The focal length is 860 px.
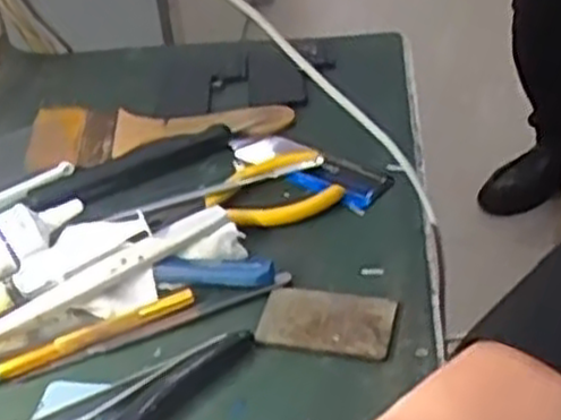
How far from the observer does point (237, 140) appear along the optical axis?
0.531 m

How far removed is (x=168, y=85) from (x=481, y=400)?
402 millimetres

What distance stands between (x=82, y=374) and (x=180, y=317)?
0.054 metres

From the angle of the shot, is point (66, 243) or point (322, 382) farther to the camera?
point (66, 243)

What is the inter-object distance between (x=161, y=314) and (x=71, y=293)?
0.044 meters

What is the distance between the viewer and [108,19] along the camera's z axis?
123.9cm

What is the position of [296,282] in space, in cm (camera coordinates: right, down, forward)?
(0.8, 3.6, 43.0)

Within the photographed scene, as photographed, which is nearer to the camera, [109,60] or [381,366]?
[381,366]

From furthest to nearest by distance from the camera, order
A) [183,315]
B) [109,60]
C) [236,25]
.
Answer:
[236,25]
[109,60]
[183,315]

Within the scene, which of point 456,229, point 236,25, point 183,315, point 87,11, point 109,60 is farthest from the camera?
point 236,25

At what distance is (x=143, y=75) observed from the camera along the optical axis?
59.0 centimetres

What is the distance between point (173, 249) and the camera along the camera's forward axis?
428 mm

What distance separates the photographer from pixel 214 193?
46.7 cm

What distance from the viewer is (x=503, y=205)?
1734mm

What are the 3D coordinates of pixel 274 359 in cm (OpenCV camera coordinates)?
(-0.3, 6.7, 38.5)

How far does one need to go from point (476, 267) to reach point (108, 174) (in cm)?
147.4

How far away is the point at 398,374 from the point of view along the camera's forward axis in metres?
0.371

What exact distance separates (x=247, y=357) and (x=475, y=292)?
1571 mm

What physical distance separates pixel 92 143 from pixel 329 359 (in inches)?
9.17

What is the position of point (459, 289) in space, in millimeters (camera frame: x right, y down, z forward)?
(386, 171, 1880)

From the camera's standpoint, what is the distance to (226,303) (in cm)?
41.3

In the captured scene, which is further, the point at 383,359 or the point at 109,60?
the point at 109,60

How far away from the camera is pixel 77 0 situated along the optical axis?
3.997 ft
